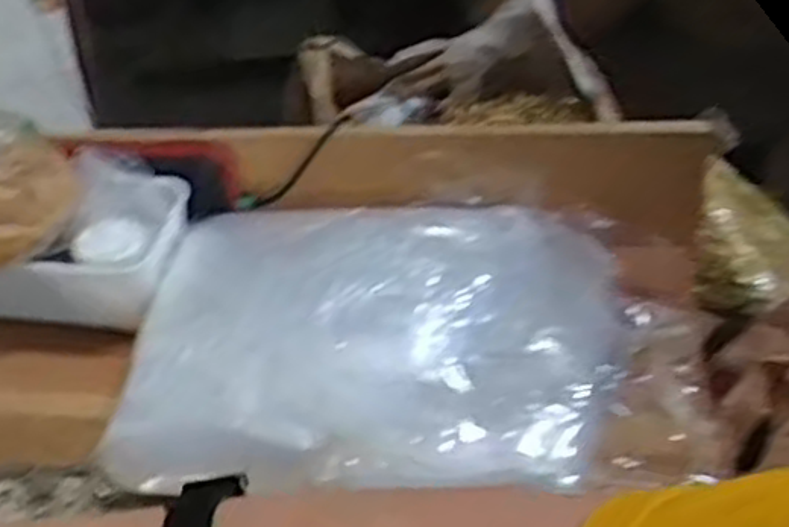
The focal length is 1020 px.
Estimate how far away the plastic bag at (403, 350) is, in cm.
56.5
